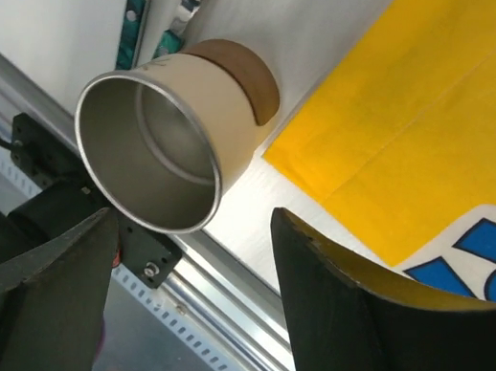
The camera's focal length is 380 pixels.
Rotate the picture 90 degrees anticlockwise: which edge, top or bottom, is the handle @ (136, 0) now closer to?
Bottom
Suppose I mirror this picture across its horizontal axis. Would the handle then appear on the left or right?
Left
